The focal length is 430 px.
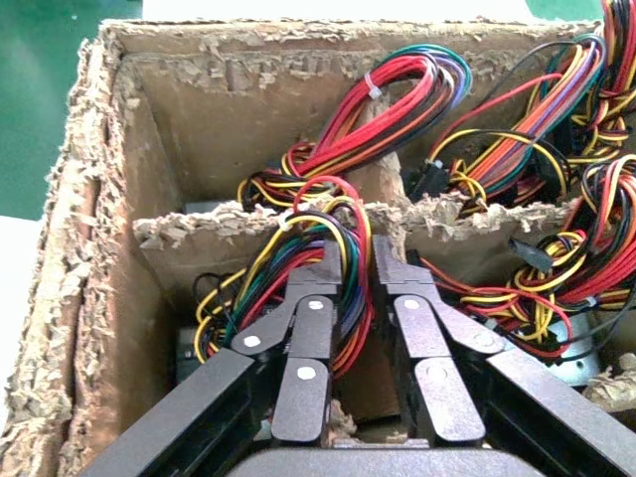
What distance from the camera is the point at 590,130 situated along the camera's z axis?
21.8 cm

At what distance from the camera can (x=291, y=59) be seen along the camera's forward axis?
7.47 inches

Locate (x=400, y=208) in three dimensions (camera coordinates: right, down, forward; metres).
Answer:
(0.035, -0.013, 0.181)

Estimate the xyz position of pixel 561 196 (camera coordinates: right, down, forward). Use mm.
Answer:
(119, -21, 208)

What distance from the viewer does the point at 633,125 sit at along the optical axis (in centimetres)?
23.8

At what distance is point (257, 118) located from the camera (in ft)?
0.710

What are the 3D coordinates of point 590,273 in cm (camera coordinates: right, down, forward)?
(11.6, 1.5, 18.0)

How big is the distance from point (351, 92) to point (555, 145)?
0.377ft

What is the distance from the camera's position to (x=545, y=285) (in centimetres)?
18.4

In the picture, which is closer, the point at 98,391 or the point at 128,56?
the point at 98,391

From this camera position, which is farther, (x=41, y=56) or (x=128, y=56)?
(x=41, y=56)

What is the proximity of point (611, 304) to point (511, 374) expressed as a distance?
5.84 inches

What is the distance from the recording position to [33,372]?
0.382 ft

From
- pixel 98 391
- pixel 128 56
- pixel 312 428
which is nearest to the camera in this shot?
pixel 312 428

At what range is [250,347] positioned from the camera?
0.313ft

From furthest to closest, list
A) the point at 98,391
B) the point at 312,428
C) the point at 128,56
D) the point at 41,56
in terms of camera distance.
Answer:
1. the point at 41,56
2. the point at 128,56
3. the point at 98,391
4. the point at 312,428

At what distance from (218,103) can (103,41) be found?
0.052 metres

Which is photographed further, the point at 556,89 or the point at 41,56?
the point at 41,56

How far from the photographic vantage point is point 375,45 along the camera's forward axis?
0.190 m

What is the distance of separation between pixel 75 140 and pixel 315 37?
0.102m

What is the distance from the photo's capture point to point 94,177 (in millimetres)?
150

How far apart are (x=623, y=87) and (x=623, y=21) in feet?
0.097

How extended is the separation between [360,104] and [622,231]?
0.124m
